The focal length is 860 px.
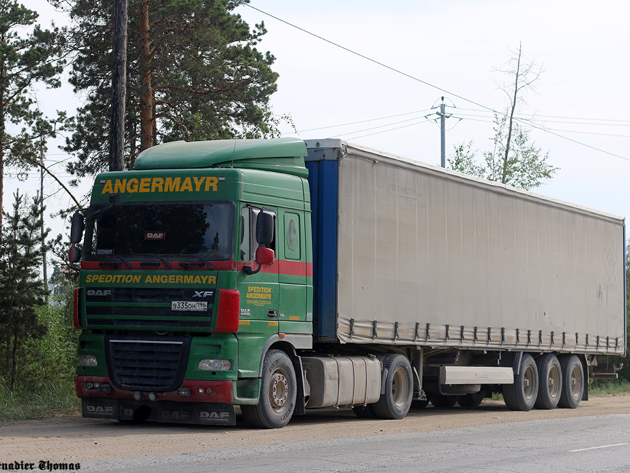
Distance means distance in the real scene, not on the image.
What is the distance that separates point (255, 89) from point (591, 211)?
395 inches

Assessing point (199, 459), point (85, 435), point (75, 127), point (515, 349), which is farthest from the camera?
point (75, 127)

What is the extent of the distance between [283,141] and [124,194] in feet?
8.14

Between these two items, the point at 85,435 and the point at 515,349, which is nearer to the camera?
the point at 85,435

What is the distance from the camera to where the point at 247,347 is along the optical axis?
37.6 feet

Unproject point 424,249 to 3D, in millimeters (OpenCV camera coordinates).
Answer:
(1920, 223, 15106)

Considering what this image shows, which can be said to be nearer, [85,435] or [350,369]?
[85,435]

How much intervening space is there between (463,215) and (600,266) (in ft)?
20.8

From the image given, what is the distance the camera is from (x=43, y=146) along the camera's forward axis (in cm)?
2469

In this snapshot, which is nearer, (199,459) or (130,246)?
(199,459)

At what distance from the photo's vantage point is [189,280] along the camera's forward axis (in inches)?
449

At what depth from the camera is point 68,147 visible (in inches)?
1007

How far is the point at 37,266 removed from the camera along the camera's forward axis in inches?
735

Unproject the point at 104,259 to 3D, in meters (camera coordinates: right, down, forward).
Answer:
(-2.91, 0.31, 11.90)

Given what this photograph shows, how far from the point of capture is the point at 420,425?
1392 centimetres

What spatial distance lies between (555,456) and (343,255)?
14.6ft

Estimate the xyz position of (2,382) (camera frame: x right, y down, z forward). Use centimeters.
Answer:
(-648, 303, 1785)

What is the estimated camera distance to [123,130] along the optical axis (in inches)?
618

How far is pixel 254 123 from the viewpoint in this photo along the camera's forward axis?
82.9ft

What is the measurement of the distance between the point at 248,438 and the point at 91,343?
2679mm

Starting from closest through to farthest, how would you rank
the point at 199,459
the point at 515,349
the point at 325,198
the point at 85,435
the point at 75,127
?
the point at 199,459 → the point at 85,435 → the point at 325,198 → the point at 515,349 → the point at 75,127

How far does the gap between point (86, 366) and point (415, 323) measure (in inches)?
221

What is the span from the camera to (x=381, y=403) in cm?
1435
